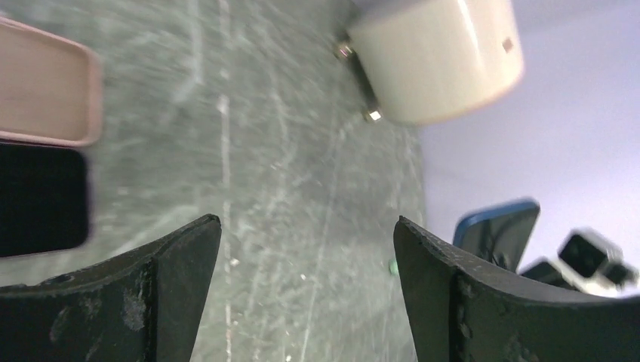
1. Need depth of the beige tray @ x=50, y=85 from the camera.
About 0.223 m.
